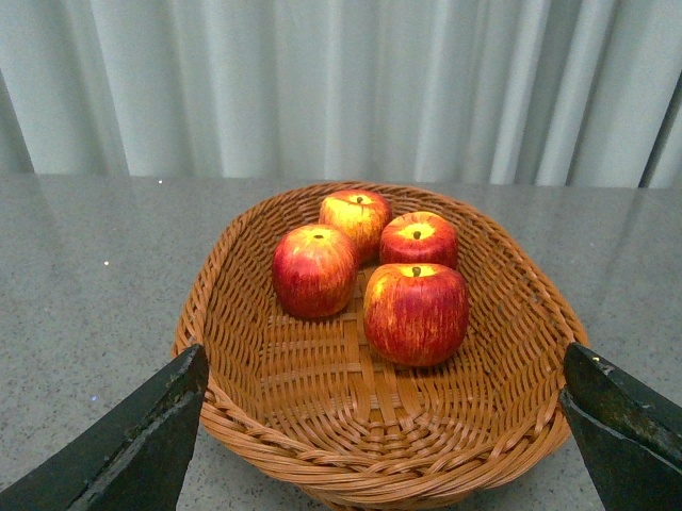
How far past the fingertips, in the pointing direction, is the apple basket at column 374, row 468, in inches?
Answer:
I'd say 1.0 in.
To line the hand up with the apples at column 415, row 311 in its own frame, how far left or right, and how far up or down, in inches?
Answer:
The in-plane displacement from the gripper axis to the apples at column 415, row 311 amounts to 1.4 in to the right and 3.4 in down.
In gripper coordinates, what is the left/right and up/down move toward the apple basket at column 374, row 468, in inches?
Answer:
The gripper should go 0.2 in to the right and 3.3 in down.
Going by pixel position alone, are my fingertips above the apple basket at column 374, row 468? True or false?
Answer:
True.
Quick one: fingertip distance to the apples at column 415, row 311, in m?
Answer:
0.161 m in a straight line.
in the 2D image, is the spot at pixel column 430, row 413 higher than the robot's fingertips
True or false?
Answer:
False.
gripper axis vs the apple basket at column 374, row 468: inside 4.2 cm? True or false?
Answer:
False
